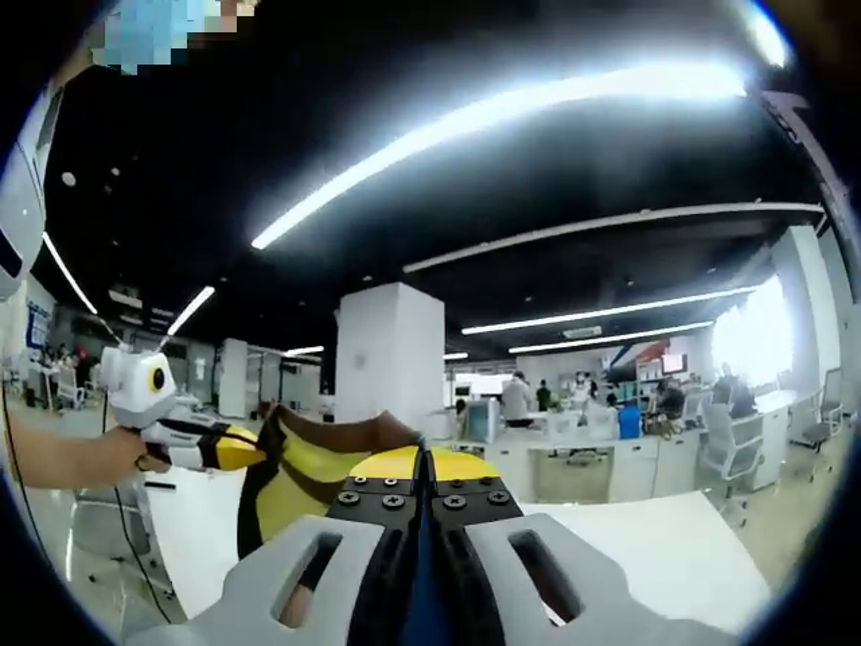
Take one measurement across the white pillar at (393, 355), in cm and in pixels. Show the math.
Actual size ≈ 138.7 cm
Edge pixels: (337, 354), (442, 356)
Apparent size = sqrt((442 - 337)^2 + (356 - 354)^2) = 105 px
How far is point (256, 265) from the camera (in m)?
3.24
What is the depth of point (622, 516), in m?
0.65
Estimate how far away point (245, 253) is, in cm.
297.3
